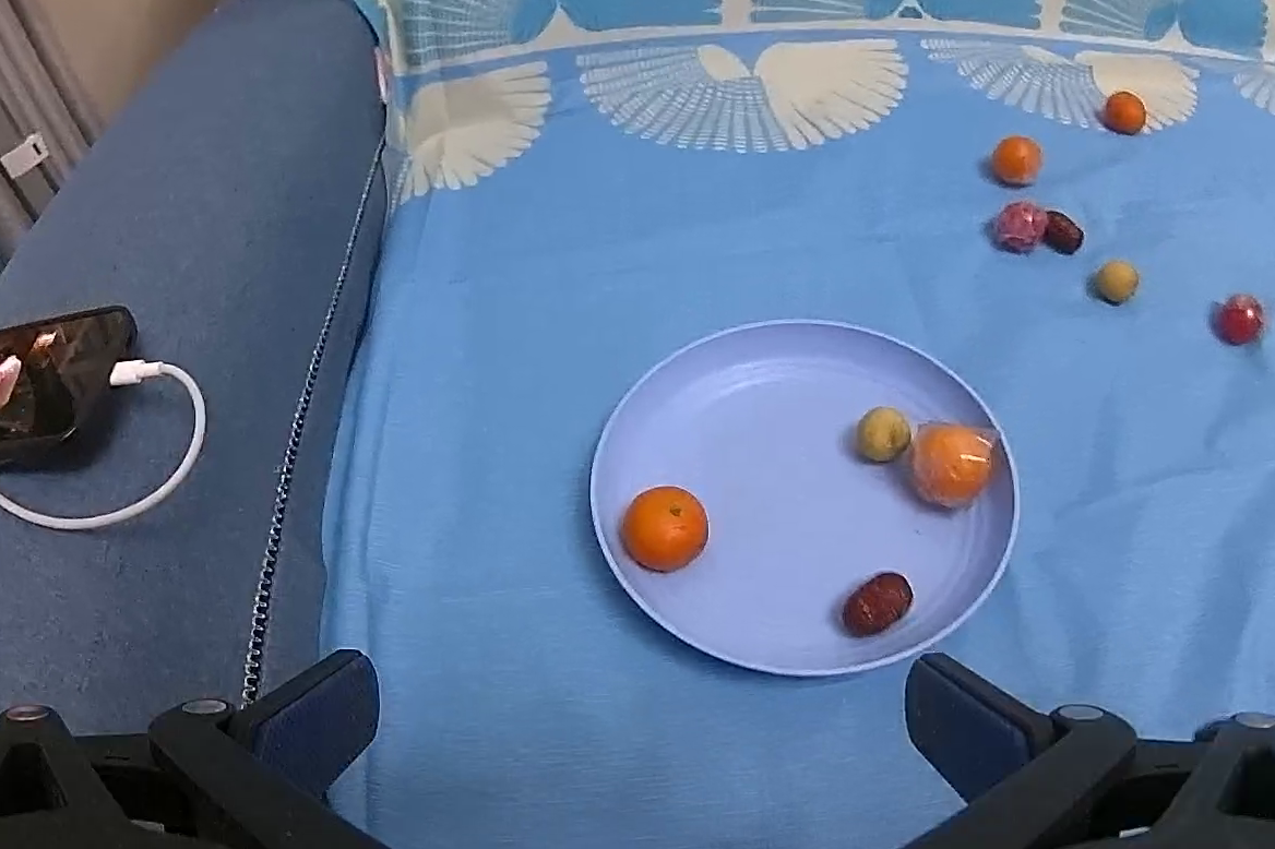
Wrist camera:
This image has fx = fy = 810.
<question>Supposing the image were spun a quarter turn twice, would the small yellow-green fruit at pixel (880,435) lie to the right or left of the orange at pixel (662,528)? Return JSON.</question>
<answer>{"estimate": "left"}</answer>
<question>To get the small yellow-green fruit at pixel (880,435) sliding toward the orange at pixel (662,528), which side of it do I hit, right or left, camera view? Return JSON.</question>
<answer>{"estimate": "right"}</answer>
